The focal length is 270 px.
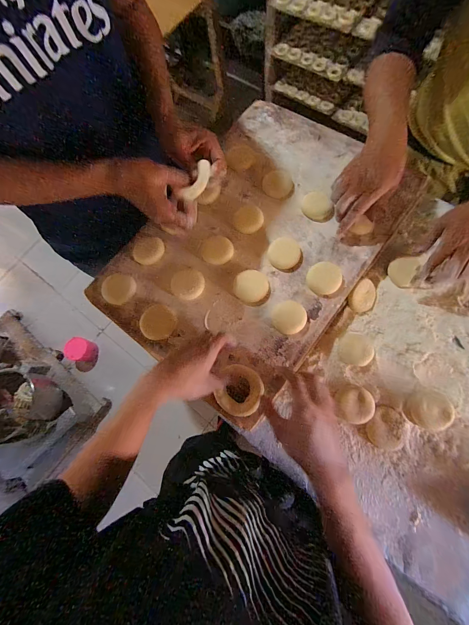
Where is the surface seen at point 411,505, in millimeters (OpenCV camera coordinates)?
(286, 311, 436)

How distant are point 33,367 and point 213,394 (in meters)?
1.350

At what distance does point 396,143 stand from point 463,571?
26.32 inches

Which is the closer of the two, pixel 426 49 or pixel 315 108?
pixel 426 49

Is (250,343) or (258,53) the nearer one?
(250,343)

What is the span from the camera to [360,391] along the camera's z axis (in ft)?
1.571

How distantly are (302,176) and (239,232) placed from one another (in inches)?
7.10

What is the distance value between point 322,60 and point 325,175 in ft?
4.200

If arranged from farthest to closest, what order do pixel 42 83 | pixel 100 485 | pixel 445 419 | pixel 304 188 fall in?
pixel 304 188, pixel 445 419, pixel 42 83, pixel 100 485

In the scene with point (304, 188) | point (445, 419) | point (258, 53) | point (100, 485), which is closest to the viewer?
point (100, 485)

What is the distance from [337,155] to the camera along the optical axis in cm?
56.9

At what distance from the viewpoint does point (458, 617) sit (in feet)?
1.282

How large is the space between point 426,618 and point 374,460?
208mm

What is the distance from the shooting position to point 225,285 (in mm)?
522

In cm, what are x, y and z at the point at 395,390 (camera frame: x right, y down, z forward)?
(28.0, 13.6, 47.2)

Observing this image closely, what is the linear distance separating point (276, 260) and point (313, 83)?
1572 millimetres

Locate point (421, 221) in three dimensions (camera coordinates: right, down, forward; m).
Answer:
(0.383, -0.187, 0.557)

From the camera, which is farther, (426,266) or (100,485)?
(426,266)

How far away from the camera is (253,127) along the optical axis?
633 mm

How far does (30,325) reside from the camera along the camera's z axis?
1.556m

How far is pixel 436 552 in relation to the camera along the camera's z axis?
41.6 centimetres

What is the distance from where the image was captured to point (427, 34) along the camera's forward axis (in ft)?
1.563

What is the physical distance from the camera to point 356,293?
507 mm
